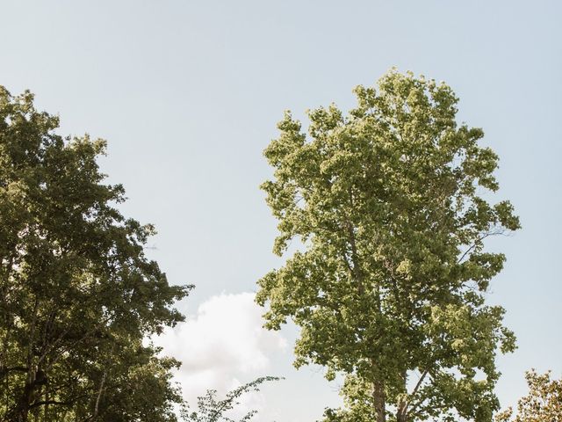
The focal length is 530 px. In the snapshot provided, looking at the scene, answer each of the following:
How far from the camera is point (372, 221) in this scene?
1939 centimetres

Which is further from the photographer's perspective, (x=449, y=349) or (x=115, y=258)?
(x=115, y=258)

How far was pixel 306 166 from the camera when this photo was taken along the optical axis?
20.5 m

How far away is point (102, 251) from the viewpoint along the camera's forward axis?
71.2ft

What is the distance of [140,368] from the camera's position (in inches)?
894

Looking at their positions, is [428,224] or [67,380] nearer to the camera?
[428,224]

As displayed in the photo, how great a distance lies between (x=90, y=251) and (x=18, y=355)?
605 centimetres

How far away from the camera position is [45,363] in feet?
76.1

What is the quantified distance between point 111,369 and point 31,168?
934 cm

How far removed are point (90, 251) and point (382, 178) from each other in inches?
470

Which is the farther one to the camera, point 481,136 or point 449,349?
point 481,136

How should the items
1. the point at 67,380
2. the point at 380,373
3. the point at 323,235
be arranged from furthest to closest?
the point at 67,380, the point at 323,235, the point at 380,373

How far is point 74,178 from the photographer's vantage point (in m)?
21.5

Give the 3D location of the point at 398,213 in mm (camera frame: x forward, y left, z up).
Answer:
(20281, -4457, -83)

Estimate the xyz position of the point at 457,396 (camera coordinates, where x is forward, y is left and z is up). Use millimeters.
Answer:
(17031, -5621, -5930)

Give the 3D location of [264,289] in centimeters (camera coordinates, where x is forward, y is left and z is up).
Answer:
(2103, 64, -310)

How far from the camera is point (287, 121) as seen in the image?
73.9 feet

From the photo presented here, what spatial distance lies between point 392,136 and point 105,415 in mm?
16888

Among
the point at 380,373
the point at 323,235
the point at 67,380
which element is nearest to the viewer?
the point at 380,373

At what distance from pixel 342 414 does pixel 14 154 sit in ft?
53.1

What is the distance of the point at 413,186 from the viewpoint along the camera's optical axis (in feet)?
69.5

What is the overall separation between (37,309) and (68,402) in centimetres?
473

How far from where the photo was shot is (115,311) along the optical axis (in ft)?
65.5
